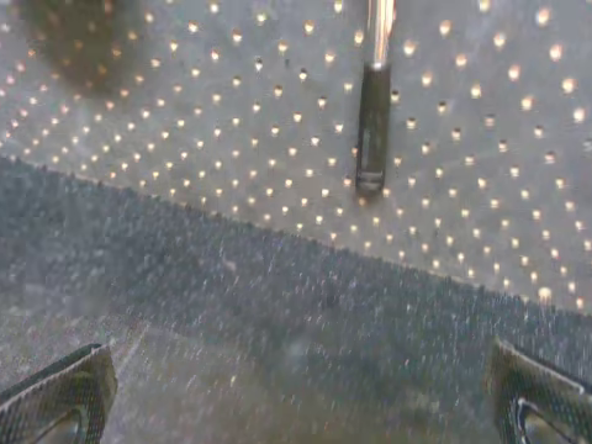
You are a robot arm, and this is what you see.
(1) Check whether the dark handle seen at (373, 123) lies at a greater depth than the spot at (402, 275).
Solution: No
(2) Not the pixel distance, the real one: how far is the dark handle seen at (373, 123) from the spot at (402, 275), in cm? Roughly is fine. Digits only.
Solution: 13
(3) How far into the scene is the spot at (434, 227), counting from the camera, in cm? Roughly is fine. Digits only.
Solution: 27
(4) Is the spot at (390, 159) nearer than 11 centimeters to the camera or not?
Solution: No
